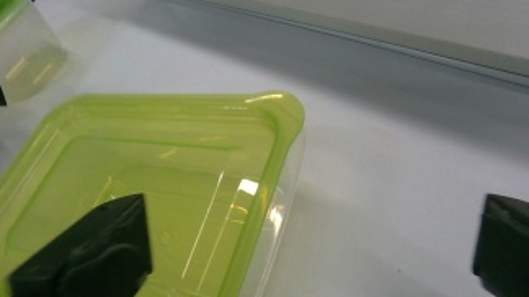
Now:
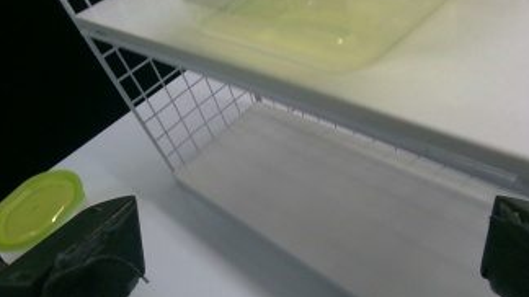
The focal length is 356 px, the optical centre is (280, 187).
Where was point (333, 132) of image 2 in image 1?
out of view
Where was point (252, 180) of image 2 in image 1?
out of view
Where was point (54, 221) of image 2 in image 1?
out of view
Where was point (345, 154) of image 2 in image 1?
out of view
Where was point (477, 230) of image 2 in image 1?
out of view
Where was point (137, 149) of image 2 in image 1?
out of view
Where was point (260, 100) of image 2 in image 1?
out of view
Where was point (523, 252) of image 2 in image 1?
on the gripper
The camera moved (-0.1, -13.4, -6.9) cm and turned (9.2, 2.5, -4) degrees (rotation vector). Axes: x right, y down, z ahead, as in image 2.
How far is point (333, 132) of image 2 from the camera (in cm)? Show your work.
Match in image 1: out of view, so can't triangulate
Estimated depth ≈ 40.3 cm
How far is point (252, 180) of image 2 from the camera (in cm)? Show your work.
Match in image 1: out of view, so can't triangulate
Estimated depth ≈ 38.4 cm
